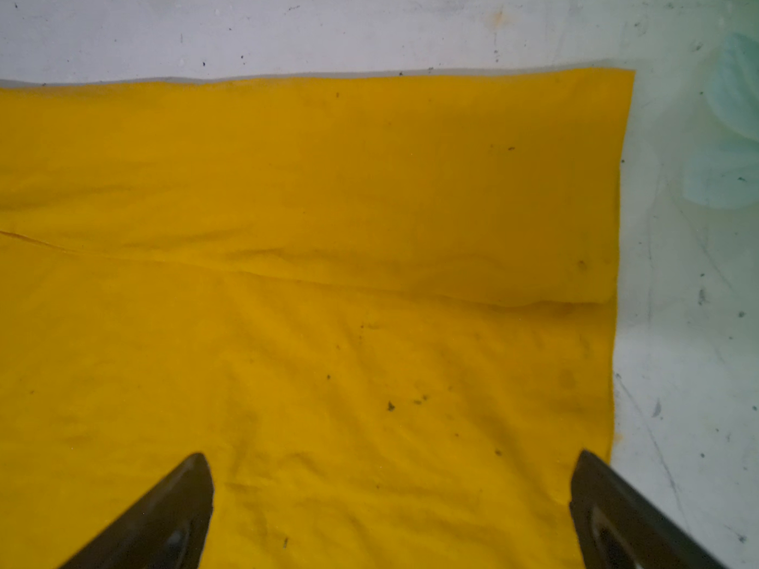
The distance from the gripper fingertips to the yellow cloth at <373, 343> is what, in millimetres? 103
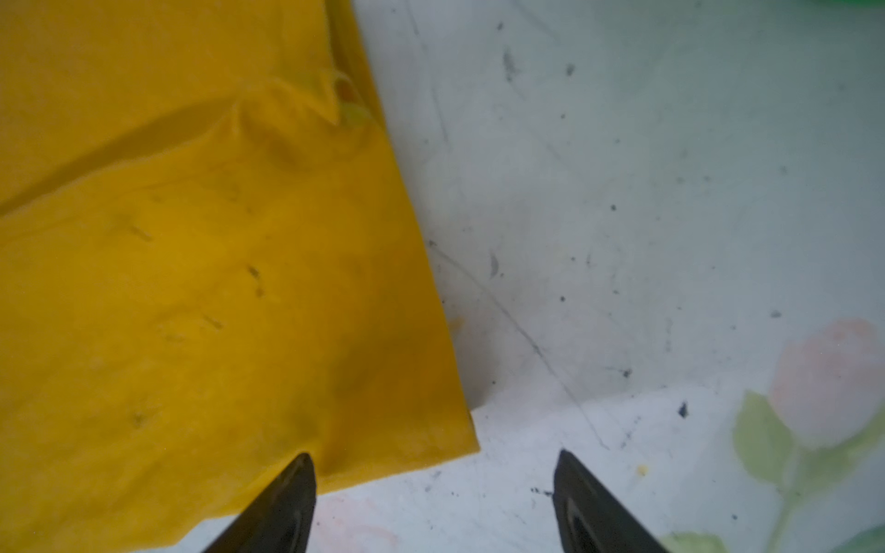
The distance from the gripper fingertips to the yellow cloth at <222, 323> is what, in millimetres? 81
